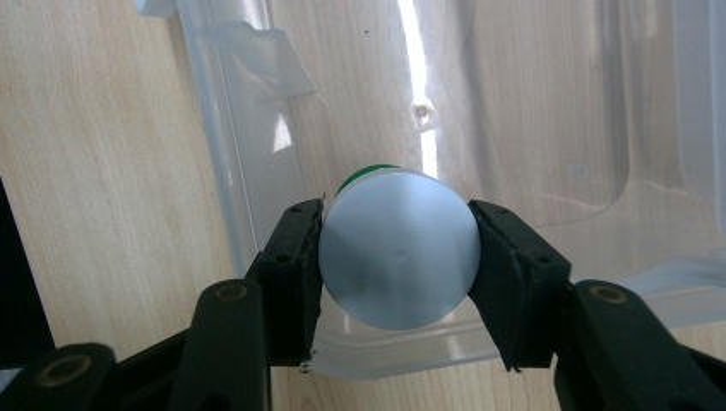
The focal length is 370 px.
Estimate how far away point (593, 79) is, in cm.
19.4
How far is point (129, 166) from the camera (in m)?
0.20
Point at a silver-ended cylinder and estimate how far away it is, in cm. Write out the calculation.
Pixel: (398, 249)
Endpoints: (399, 168), (399, 329)
Size in the image = 329 - 168 = 161 px
Real size ≈ 3.9 cm
Distance = focal length · real size / size in the image = 370 · 3.9 / 161 = 9.0 cm
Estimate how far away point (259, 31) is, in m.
0.19
